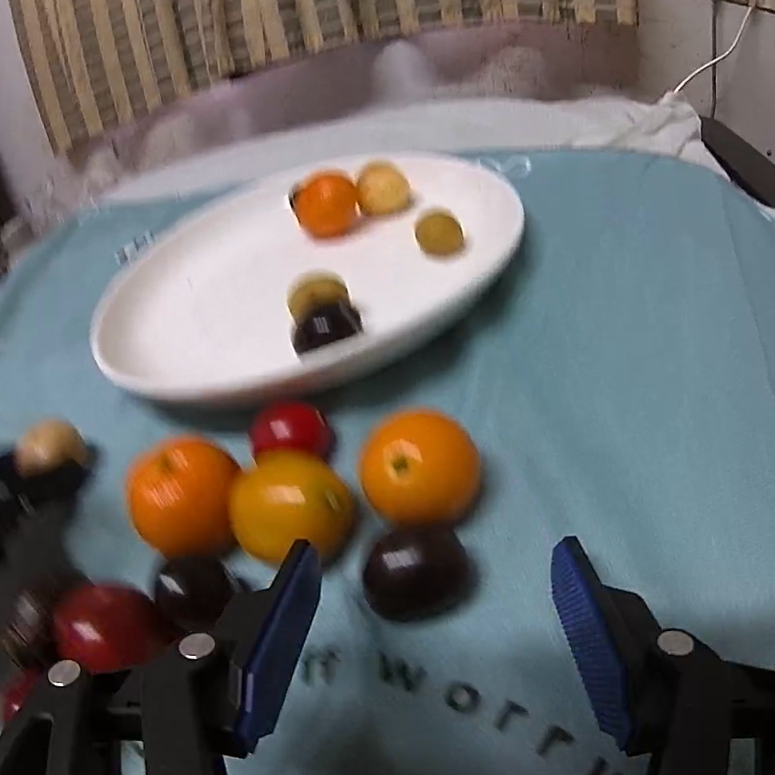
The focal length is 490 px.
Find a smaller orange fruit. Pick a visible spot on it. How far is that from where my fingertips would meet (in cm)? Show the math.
Where the fingertips would meet: at (443, 560), depth ≈ 12.9 cm
Smaller orange fruit: at (421, 466), depth ≈ 14.0 cm
Ahead = object depth - fingertip depth = 14.0 - 12.9 = 1.1 cm
Right of the fingertips ≈ -0.6 cm
Down from the fingertips ≈ -2.5 cm
Straight-line distance = √(ahead² + right² + down²) = √(1.1² + (-0.6)² + (-2.5)²) = 2.8 cm
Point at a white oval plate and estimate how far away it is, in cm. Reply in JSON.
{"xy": [194, 321], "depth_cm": 26.5}
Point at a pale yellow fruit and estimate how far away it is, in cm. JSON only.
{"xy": [381, 185], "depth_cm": 29.6}
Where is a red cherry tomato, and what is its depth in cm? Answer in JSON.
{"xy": [283, 426], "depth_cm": 17.1}
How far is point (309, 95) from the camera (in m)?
0.898
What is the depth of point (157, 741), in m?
0.050
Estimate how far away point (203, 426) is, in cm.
20.8
